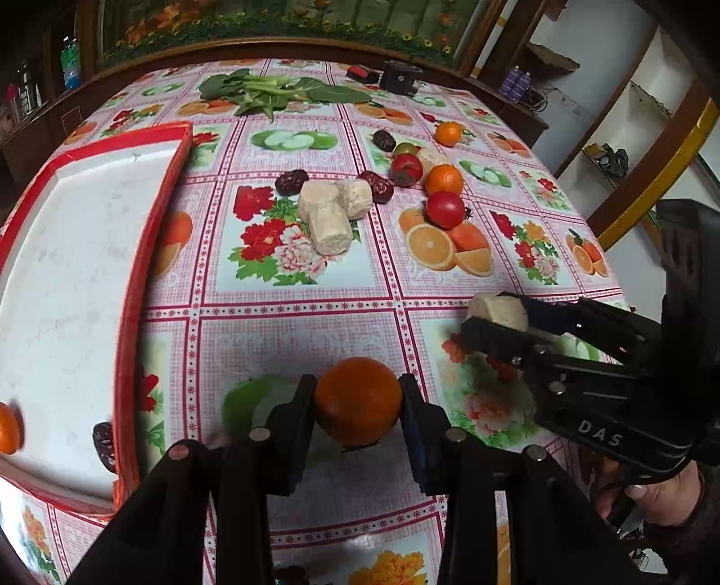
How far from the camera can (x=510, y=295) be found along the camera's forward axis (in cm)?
16.2

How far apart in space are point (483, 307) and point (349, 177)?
0.156 m

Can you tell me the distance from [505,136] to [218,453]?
587mm

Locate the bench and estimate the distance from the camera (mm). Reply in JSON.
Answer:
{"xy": [315, 324], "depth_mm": 151}

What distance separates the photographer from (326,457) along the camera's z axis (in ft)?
0.394

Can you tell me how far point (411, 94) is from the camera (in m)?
0.396

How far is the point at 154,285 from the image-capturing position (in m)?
0.135

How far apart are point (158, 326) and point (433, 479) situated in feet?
0.496

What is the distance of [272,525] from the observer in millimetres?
96

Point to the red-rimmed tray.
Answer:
[83,263]

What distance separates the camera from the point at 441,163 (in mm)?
224

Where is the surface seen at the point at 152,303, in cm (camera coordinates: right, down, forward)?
(-12.0, -0.4, 13.1)

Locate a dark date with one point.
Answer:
[103,443]

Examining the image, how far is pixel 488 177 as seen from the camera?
0.968 ft

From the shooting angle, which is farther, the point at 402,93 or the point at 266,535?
the point at 402,93

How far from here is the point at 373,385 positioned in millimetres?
100

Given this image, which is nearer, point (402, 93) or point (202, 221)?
point (202, 221)

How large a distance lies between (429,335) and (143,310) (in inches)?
6.88

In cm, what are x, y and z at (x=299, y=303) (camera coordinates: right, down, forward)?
(-3.2, -0.4, 15.5)

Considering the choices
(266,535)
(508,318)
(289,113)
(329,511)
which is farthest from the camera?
(289,113)
